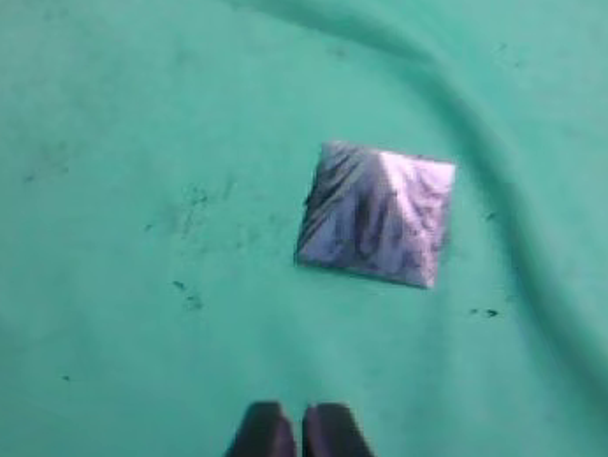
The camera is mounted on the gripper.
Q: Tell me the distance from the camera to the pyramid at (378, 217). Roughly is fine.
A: The depth is 383 mm.
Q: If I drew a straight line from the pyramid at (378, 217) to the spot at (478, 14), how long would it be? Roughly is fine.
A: They're about 121 mm apart.
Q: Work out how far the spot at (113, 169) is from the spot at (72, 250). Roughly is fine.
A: They're about 42 mm apart.
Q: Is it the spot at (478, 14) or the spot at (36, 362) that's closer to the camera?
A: The spot at (36, 362).
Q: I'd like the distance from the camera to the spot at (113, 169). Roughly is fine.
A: 396 mm or so.
